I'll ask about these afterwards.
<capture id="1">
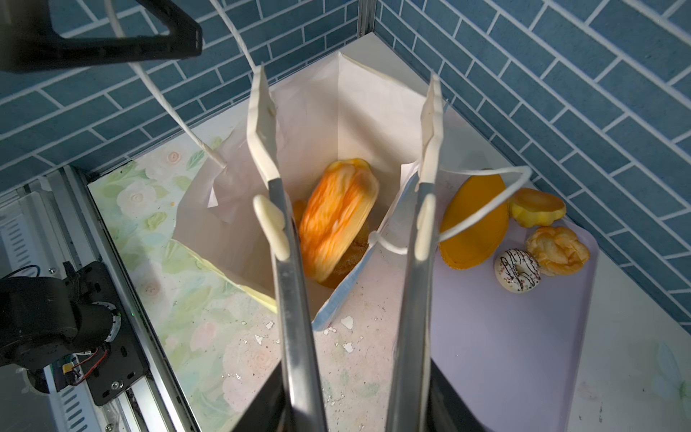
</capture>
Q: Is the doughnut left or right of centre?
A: right
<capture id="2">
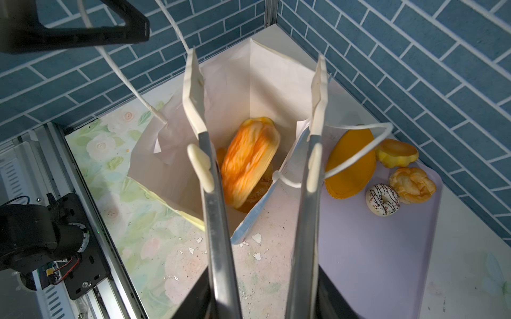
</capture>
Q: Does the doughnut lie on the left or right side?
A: right
